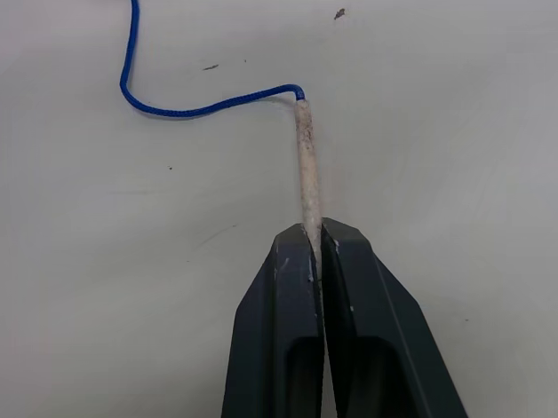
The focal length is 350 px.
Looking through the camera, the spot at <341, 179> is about 4.2 inches away.
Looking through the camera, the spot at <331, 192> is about 4.1 inches away.
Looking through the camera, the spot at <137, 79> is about 5.3 inches away.
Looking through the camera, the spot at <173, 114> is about 4.9 inches away.
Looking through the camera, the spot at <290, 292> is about 2.5 inches away.
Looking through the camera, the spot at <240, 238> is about 4.1 inches away.
